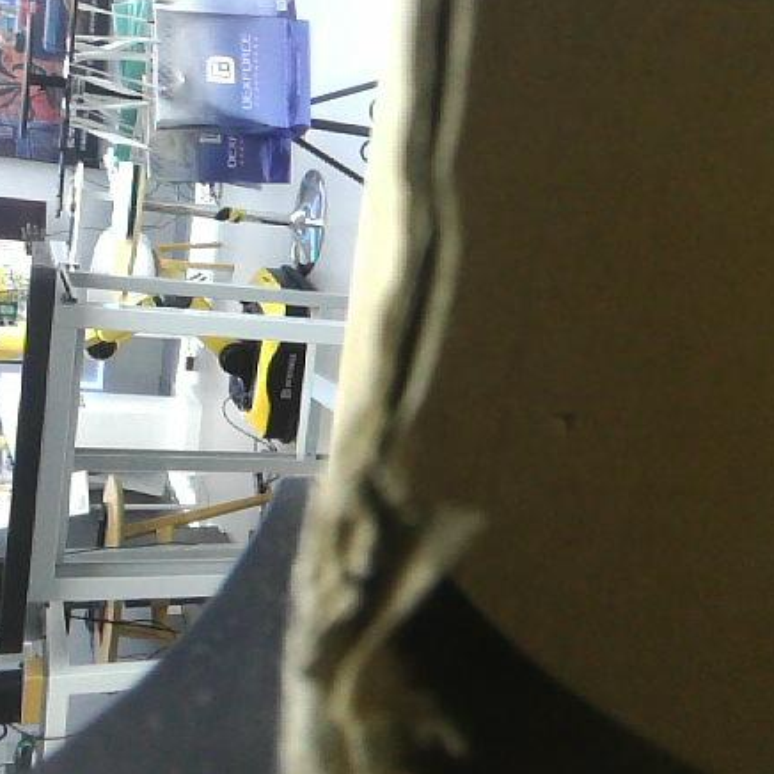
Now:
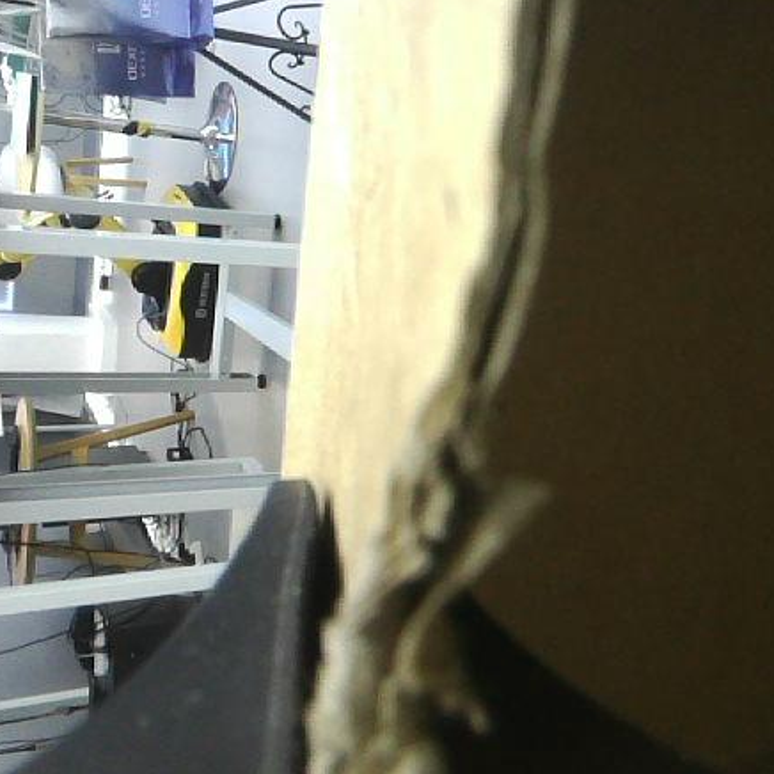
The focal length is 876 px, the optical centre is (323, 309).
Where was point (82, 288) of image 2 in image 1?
[168, 368]
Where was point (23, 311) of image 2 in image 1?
[112, 390]
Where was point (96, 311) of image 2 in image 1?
[181, 391]
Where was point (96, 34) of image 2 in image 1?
[200, 125]
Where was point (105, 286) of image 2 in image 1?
[191, 367]
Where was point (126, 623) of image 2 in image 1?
hidden
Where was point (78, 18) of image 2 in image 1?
[184, 111]
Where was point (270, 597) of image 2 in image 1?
on the gripper
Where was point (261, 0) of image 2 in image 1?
[356, 91]
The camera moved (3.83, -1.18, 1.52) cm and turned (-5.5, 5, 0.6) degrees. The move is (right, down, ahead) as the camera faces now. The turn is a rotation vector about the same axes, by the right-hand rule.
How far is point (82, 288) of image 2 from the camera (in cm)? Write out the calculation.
Same point in image 1: (168, 368)
Lens distortion: small
With the camera's turn undone = (168, 368) rotated by (5.5, -5, -0.6) degrees = (88, 286)
Shift in x = 88 - 82 = 6 px, too small to triangulate
Estimated depth ≈ 597.0 cm
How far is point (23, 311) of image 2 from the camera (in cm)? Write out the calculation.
Same point in image 1: (112, 390)
Lens distortion: small
With the camera's turn undone = (112, 390) rotated by (5.5, -5, -0.6) degrees = (31, 309)
Shift in x = 31 - 23 = 8 px, too small to triangulate
Estimated depth ≈ 596.5 cm
